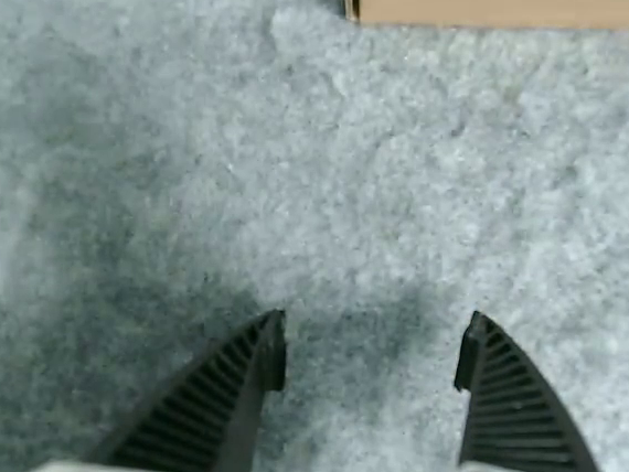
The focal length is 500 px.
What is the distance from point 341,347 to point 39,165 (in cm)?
10.7

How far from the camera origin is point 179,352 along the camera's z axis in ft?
0.46

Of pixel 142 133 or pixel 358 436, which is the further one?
pixel 142 133

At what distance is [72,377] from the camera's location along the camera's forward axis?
14.2cm

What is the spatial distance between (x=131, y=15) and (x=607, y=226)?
6.19 inches

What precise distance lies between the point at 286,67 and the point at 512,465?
0.402 feet

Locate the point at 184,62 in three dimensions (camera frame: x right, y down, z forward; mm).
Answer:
(-41, -54, 156)

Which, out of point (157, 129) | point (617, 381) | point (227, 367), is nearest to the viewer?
point (227, 367)

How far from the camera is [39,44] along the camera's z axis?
0.16 meters

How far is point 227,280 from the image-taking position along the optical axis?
0.469 feet

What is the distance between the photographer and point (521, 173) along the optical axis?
142mm

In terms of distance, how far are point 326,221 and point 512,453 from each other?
80mm

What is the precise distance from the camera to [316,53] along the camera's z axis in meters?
0.15

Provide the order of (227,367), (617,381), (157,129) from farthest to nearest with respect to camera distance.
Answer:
1. (157,129)
2. (617,381)
3. (227,367)

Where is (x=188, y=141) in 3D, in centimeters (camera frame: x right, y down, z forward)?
(-3.8, -2.9, 15.2)

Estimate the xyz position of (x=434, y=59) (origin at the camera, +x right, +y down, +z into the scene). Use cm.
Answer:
(3.6, -5.4, 15.0)

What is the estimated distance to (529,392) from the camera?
94 millimetres

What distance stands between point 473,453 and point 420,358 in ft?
0.17

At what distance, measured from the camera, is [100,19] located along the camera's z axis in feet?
0.53

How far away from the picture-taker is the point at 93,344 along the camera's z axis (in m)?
0.14

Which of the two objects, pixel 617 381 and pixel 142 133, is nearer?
pixel 617 381
